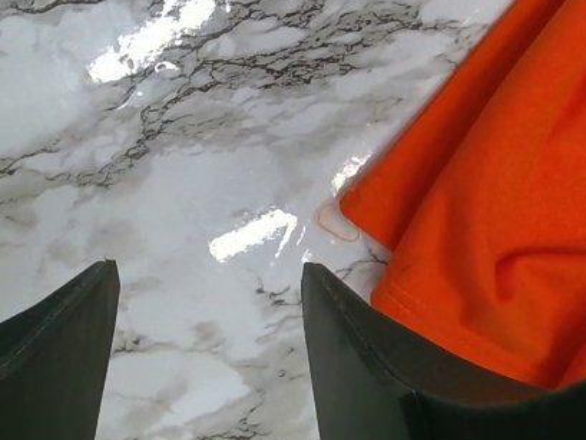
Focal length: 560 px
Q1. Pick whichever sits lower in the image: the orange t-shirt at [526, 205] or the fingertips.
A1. the fingertips

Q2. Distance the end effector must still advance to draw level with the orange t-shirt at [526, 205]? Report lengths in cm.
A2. 7 cm

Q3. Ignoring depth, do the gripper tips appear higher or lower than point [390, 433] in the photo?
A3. higher

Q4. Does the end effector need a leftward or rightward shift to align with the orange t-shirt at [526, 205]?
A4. right

